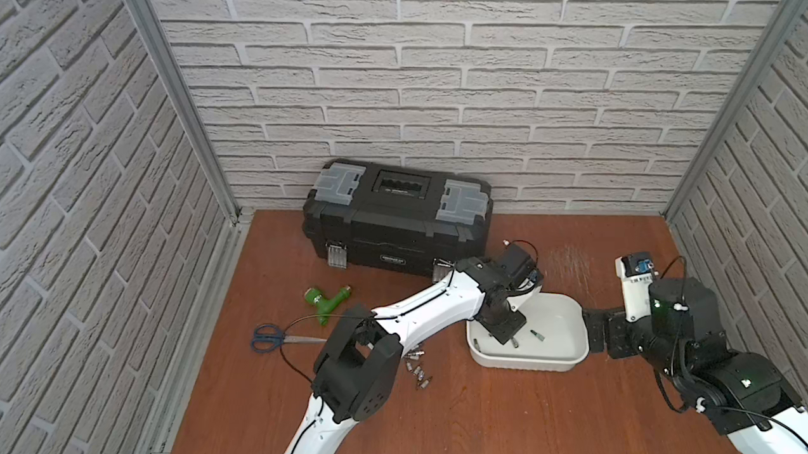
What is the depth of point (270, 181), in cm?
118.7
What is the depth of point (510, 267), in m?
0.76
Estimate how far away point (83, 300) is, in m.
0.73
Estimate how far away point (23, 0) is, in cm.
60.7
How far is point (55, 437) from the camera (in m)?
0.68
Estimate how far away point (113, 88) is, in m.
0.80
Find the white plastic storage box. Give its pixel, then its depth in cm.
(554, 337), 98.4 cm
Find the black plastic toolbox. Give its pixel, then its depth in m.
(361, 215), 0.982 m
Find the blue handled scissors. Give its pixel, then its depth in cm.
(266, 337), 98.7 cm
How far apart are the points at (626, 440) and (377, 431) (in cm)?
46.9
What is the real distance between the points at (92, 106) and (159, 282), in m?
0.36
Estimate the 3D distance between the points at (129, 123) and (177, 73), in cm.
17.5
